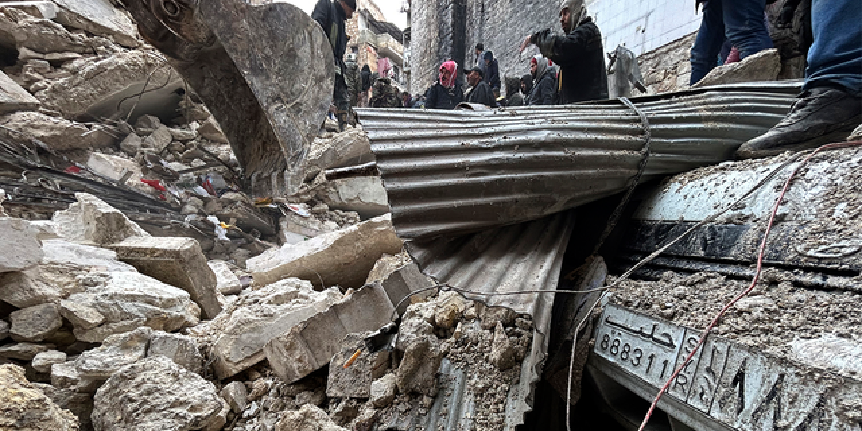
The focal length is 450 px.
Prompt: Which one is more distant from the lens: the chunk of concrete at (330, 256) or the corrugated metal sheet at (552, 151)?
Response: The chunk of concrete

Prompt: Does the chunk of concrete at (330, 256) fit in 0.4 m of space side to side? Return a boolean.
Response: True

